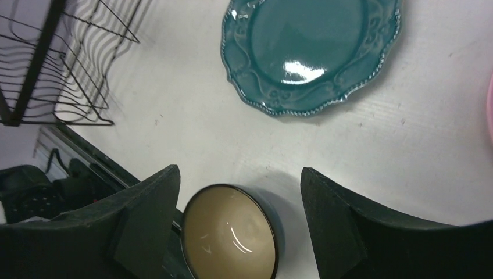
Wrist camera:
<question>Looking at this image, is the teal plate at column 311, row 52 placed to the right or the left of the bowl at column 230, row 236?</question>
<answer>Right</answer>
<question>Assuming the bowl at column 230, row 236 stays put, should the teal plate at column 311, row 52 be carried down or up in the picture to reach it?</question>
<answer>Down</answer>
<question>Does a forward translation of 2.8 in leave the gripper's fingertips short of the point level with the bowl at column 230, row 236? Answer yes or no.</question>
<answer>No</answer>
